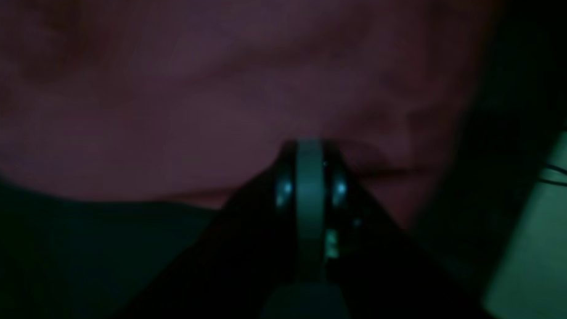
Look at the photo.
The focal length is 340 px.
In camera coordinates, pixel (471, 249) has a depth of 16.8 centimetres.
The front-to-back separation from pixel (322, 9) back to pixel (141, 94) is 2.6 centimetres.
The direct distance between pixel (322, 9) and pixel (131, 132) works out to 11.3 centimetres.
